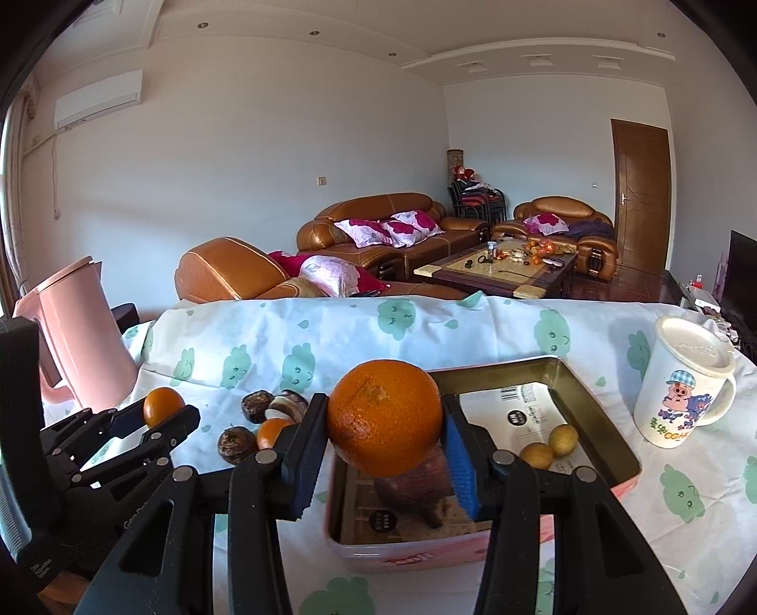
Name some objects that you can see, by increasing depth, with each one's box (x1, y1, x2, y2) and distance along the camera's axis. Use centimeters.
1. brown mushroom: [218, 426, 258, 466], 21.3 cm
2. brown mushroom: [268, 390, 308, 424], 24.8 cm
3. brown mushroom: [241, 390, 274, 424], 25.8 cm
4. brown leather sofa: [175, 237, 466, 303], 113.5 cm
5. pink floral pillow: [299, 255, 389, 297], 137.2 cm
6. wooden coffee table: [414, 238, 577, 299], 165.2 cm
7. pink floral pillow: [335, 219, 394, 248], 237.3 cm
8. brown leather sofa: [492, 196, 618, 281], 240.2 cm
9. brown leather sofa: [297, 193, 488, 281], 244.9 cm
10. pink floral pillow: [381, 219, 426, 247], 262.4 cm
11. pink floral pillow: [523, 213, 569, 236], 287.4 cm
12. pink floral pillow: [391, 210, 443, 237], 295.9 cm

